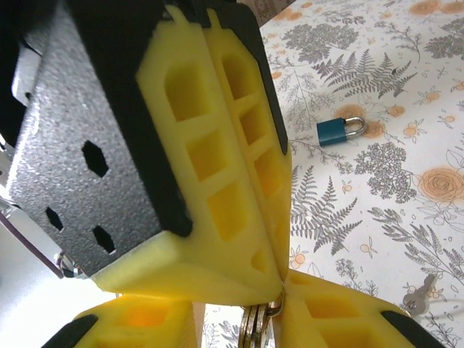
<question>The key at (x=415, y=301) should sit in the middle of the final image. Trimming is not allowed, only adding canvas: which side, left or right?
1: left 2: right</question>
<answer>2</answer>
<question>If the gripper moved sideways into the key at (x=415, y=301), which side of the gripper, left or right, would lead into the contact, as the camera sees it?
1: right 2: left</question>
<answer>1</answer>
